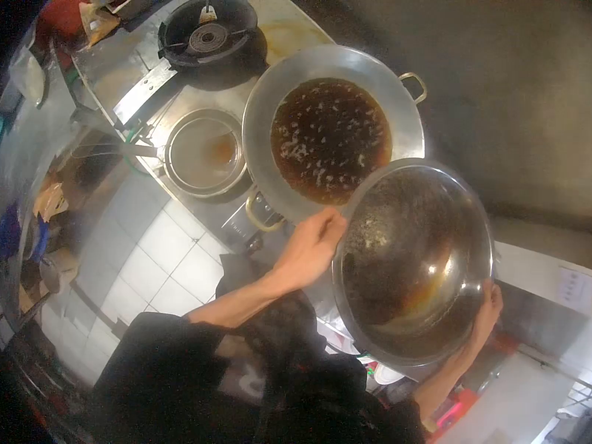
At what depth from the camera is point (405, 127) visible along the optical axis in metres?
0.52

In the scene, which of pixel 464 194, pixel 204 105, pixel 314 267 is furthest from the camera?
pixel 204 105

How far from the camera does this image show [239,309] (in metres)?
0.28

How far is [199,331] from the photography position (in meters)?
0.25

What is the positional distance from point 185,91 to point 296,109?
386 millimetres

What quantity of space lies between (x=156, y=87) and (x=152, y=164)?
23.4 centimetres

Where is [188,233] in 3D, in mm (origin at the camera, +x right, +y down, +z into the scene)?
(-625, 68, 1221)

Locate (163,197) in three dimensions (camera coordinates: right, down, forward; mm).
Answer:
(-731, -128, 1095)

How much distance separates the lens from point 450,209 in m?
0.40

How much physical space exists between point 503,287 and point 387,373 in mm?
966

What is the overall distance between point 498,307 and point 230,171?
2.469 feet

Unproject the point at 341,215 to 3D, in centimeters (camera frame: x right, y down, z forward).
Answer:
(6.4, -0.9, 32.0)

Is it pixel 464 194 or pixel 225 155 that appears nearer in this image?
pixel 464 194

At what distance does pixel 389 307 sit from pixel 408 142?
423 mm

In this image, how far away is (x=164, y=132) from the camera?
0.56 meters

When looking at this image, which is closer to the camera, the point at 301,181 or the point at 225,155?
the point at 301,181

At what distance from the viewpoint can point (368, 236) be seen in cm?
37.2

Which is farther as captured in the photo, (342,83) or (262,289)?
(342,83)

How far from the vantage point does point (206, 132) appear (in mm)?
588

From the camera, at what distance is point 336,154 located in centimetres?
54.8

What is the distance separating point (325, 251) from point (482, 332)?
14.31 inches

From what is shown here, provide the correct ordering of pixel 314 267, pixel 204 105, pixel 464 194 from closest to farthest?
pixel 314 267, pixel 464 194, pixel 204 105

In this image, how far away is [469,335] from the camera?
31.7 cm
